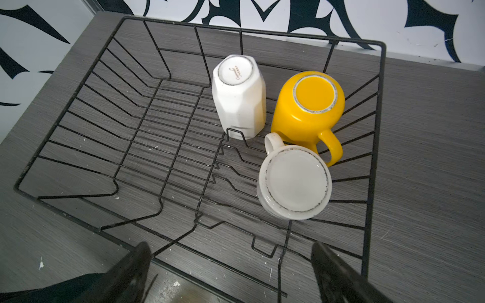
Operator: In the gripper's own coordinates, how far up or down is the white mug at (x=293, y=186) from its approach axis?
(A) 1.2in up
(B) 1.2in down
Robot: B
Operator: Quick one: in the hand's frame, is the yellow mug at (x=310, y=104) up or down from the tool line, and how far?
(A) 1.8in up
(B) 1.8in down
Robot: A
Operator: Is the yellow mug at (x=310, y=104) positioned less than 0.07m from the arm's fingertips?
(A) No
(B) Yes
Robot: A
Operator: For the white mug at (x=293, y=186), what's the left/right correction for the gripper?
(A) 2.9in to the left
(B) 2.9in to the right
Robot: B
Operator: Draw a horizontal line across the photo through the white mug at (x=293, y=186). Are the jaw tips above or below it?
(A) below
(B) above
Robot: A
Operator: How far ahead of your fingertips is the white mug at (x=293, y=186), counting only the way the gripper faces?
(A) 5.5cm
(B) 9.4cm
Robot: B
